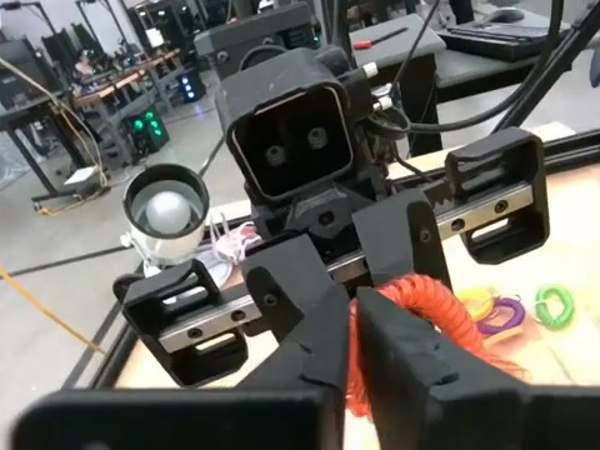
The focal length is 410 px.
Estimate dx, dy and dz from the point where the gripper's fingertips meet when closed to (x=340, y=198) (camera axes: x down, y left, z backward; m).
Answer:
(-0.031, -0.002, -0.055)

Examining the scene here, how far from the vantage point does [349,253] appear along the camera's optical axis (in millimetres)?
173

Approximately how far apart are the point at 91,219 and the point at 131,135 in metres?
1.611

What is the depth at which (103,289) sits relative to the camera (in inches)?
101.99

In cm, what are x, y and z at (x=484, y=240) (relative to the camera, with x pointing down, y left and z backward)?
(0.7, -8.7, -18.8)

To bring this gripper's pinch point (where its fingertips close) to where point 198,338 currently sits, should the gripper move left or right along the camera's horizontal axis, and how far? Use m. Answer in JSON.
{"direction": "left", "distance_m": 0.058}

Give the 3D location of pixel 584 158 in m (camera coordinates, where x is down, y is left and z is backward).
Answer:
(-0.101, -0.429, -0.591)

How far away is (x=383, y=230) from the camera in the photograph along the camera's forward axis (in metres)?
0.148

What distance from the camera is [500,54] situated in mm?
928

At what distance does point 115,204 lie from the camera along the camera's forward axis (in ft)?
12.716

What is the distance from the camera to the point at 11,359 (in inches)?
87.71

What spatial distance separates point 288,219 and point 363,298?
84 millimetres

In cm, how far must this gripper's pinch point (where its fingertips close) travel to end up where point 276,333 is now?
5.9

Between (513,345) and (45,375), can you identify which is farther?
(45,375)

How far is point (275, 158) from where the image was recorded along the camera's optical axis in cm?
16.5

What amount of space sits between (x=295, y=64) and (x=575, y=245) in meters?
0.459

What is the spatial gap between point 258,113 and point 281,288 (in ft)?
0.214

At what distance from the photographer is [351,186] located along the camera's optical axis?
0.580 ft

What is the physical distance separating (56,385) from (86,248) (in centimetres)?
148.4

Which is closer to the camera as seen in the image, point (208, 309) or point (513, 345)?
point (208, 309)

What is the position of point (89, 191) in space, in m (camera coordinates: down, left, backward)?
(-0.350, 2.225, -4.346)

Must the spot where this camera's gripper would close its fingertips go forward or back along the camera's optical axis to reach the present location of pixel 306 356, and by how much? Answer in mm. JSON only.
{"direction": "back", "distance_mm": 43}

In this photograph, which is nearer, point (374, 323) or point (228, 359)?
point (374, 323)

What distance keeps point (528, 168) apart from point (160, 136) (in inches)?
211.47

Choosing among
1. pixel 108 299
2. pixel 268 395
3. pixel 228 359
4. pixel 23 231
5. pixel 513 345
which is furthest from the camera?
pixel 23 231

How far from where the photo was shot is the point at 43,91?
4.115m

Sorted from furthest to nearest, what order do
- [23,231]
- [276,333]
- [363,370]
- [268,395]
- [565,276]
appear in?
[23,231], [565,276], [276,333], [363,370], [268,395]
